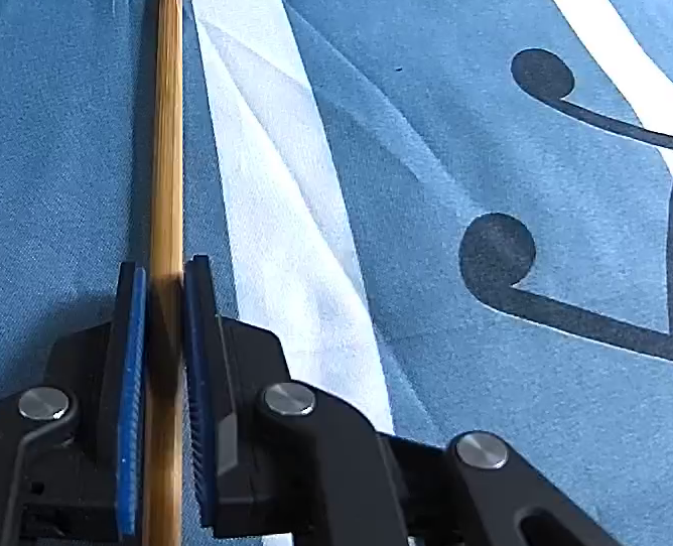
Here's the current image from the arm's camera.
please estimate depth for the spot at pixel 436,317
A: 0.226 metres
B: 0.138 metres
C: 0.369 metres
B
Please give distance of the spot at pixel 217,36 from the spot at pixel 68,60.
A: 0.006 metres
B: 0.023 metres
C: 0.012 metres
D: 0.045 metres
D
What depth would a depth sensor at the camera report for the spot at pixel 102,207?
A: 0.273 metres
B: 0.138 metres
B
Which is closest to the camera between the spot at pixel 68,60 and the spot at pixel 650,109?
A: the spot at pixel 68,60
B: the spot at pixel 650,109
A
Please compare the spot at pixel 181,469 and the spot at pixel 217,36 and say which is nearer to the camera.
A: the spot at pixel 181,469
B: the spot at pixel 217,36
A
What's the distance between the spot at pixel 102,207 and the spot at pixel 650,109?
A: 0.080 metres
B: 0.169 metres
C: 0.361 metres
B
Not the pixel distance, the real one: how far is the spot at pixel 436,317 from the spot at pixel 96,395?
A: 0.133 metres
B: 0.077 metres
B
